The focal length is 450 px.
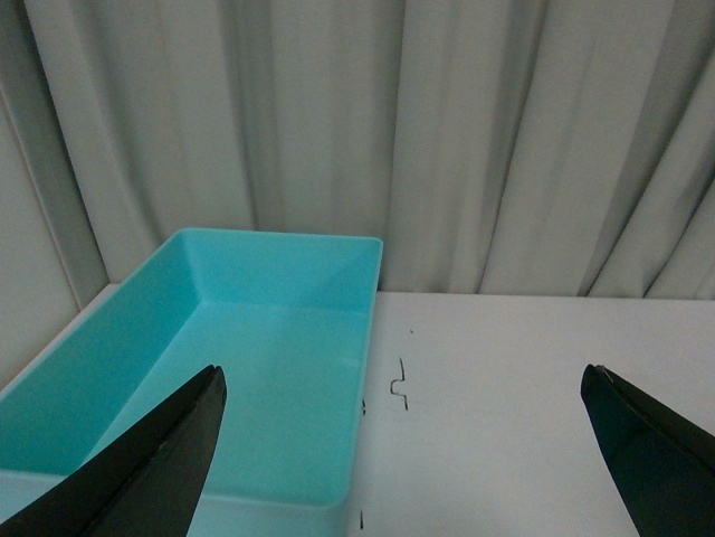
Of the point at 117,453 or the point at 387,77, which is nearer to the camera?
the point at 117,453

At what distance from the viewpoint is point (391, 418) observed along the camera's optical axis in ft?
1.348

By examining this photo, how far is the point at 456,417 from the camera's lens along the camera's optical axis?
414 mm

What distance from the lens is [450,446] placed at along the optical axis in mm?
387

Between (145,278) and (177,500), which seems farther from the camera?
(145,278)

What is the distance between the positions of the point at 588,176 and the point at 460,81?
16.7 centimetres

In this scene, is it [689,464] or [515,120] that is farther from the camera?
[515,120]

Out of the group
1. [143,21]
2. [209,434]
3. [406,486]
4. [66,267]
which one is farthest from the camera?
[66,267]

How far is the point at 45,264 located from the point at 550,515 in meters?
0.553

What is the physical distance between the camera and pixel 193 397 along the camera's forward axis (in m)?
0.085

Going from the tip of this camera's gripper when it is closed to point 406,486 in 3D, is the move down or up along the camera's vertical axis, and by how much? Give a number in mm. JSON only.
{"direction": "down", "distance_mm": 147}

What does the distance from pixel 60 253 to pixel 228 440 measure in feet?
1.026

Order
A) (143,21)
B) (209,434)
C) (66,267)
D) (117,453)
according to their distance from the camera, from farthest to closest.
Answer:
(66,267)
(143,21)
(209,434)
(117,453)

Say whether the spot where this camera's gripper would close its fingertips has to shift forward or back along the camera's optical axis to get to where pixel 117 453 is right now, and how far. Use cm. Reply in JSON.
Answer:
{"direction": "back", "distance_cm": 3.1}

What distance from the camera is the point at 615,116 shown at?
42.1 cm

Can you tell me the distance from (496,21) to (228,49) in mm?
245

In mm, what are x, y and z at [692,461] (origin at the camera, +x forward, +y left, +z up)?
(72, -54, -30)

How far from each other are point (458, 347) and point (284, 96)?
320mm

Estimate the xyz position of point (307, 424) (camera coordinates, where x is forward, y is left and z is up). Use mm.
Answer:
(400, 44, -134)

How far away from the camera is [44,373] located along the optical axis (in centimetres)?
32.8

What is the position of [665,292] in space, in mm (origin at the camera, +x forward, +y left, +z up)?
(554, -386, -22)

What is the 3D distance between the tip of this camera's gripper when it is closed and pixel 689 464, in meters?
0.055

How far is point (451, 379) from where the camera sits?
1.490ft

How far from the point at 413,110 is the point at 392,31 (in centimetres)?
7.2

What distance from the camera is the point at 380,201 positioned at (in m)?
0.499

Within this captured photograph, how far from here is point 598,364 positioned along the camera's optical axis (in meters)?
0.480

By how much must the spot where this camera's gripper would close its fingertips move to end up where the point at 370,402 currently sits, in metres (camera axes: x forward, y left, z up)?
(0.326, -0.004, -0.100)
